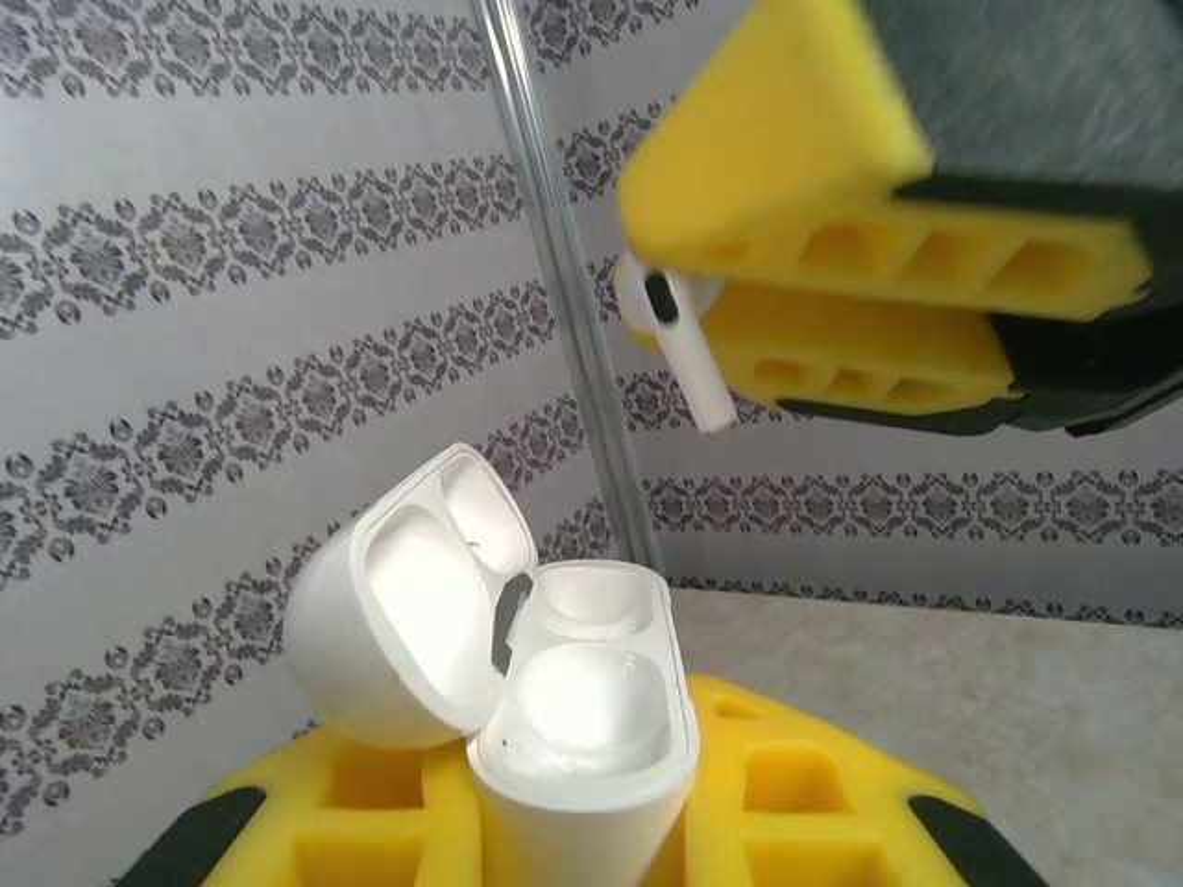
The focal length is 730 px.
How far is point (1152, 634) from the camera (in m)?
0.563
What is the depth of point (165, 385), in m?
0.497
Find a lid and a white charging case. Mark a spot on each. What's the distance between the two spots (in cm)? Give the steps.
Lid: pixel (429, 553), depth: about 7.5 cm
White charging case: pixel (429, 632), depth: about 6.6 cm
Offset across the image: about 0.6 cm
Depth offset = 7.5 - 6.6 = 0.9 cm
Total distance = sqrt(offset across the image^2 + depth offset^2) = sqrt(0.6^2 + 0.9^2) = 1.1 cm
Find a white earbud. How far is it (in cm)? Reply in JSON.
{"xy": [662, 303], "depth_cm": 10.5}
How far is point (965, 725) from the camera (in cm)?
53.0
